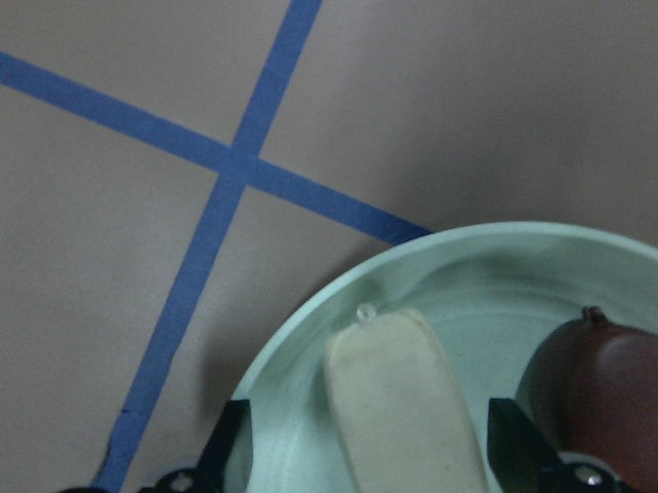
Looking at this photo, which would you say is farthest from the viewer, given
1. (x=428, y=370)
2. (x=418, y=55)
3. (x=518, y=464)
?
(x=418, y=55)

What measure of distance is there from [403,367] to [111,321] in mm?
98

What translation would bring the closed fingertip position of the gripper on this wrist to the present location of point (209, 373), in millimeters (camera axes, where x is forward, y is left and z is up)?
(3, 54, 15)

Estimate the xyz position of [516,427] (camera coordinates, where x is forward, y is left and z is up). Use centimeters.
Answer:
(13.0, -5.0, -5.0)

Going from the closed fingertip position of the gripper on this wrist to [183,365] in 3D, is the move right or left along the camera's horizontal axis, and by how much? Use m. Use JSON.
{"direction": "left", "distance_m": 0.063}

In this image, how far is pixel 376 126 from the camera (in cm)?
16.6

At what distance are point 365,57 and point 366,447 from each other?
0.13m

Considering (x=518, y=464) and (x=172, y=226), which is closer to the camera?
(x=518, y=464)

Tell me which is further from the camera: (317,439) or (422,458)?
(317,439)

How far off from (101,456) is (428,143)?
15.6 centimetres

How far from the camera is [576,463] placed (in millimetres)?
111

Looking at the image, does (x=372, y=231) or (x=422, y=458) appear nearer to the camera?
(x=422, y=458)

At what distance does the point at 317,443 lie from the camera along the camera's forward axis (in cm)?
16.3

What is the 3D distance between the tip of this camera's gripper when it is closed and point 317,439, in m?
0.02

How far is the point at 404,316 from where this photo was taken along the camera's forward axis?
15.3cm

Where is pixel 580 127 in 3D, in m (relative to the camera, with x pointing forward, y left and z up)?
(0.173, -0.090, 0.043)

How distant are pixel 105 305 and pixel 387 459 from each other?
0.10m

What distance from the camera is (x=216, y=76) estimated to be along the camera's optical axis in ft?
0.52

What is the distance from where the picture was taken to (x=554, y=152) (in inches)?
6.79

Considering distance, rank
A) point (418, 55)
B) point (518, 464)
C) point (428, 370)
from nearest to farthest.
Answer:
point (518, 464), point (428, 370), point (418, 55)

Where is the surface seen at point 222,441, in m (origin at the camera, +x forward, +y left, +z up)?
(0.124, 0.029, -0.051)

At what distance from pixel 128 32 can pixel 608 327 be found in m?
0.18

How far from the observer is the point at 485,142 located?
0.557 ft

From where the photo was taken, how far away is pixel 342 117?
0.16 m

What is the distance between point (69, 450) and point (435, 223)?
0.15 metres

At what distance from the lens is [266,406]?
6.08 inches
